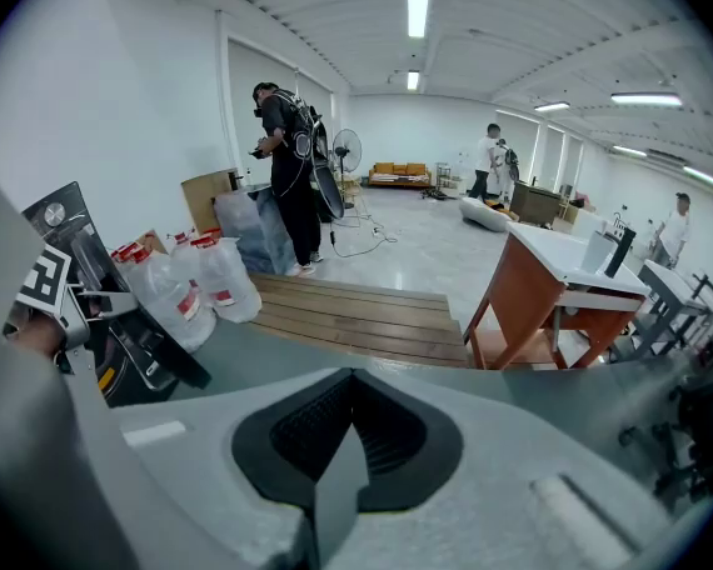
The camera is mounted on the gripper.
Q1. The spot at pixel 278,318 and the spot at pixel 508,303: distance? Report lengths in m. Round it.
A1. 1.1

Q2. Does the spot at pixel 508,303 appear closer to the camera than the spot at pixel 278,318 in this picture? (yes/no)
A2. Yes.

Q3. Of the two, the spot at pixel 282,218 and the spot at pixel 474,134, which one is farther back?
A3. spot at pixel 474,134

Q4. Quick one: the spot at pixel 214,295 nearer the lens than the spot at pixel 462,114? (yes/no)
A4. Yes.

